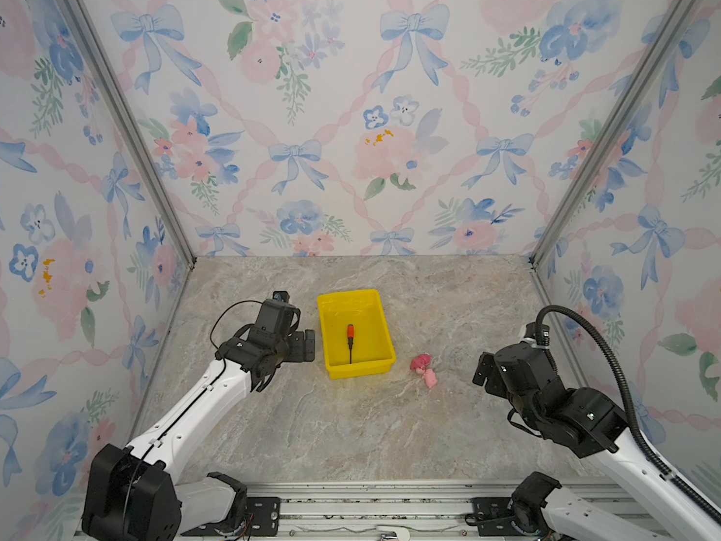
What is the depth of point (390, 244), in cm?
122.4
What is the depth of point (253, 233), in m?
1.187
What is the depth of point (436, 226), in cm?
116.8
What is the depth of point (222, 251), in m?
1.246
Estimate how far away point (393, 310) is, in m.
1.097
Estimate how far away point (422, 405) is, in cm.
90.9
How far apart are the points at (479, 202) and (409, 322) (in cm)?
42.2
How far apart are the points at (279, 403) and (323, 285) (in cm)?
40.2
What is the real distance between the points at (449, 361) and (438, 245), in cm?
42.3
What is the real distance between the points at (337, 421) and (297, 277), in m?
0.488
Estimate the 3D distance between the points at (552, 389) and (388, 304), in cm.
61.9
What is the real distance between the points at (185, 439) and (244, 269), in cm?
80.4
